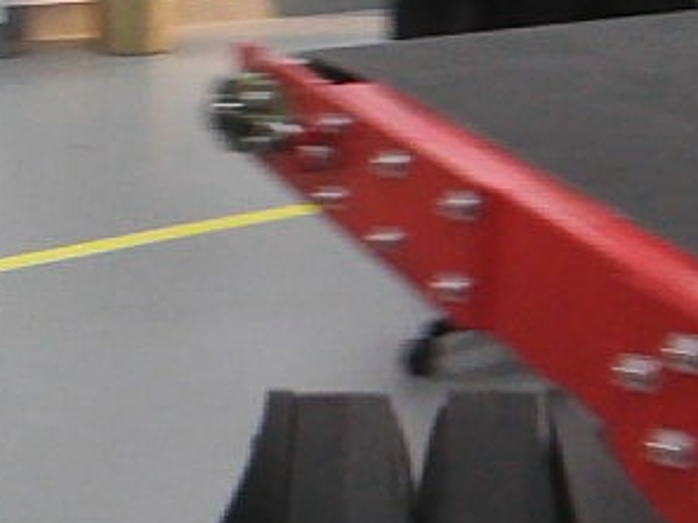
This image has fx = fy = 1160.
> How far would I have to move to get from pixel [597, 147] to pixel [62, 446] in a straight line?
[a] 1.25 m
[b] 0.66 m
[a] 1.25 m
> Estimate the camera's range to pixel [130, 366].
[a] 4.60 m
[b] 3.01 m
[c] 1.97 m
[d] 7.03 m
[c] 1.97 m
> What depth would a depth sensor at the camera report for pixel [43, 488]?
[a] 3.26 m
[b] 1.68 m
[b] 1.68 m
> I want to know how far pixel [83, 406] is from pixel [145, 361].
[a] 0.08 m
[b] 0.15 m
[b] 0.15 m
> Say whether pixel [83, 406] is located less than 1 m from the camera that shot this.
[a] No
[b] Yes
[a] No
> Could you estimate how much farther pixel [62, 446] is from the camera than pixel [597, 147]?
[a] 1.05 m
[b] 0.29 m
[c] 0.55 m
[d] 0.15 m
[a] 1.05 m
